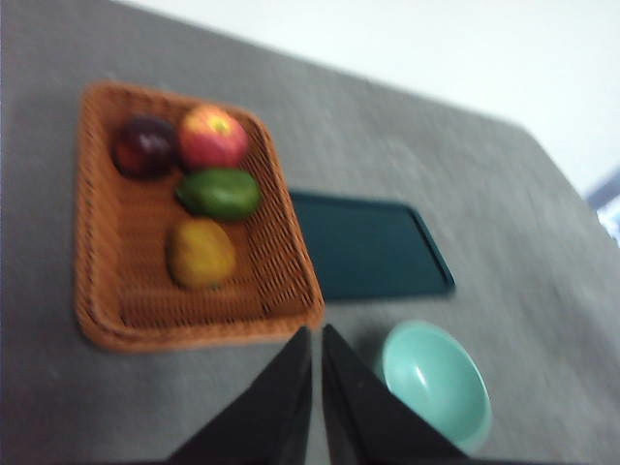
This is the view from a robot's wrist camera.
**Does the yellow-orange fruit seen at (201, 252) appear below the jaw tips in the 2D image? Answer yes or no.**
no

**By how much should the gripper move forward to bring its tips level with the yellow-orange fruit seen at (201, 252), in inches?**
9.6 in

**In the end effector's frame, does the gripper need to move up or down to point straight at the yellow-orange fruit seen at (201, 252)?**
down

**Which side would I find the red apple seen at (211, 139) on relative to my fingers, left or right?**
left

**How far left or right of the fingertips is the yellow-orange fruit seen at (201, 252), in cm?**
10.1 cm to the left

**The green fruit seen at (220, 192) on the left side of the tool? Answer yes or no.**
yes

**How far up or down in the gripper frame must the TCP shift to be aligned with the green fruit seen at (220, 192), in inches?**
1.7 in down

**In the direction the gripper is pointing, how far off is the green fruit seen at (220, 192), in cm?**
31.1 cm

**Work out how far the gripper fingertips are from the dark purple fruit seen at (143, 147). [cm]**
35.0 cm

